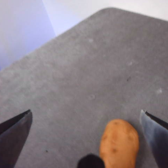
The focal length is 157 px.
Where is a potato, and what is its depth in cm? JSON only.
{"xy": [119, 143], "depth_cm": 24.7}
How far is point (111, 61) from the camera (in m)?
0.453
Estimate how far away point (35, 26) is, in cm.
112.4
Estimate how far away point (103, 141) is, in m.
0.260
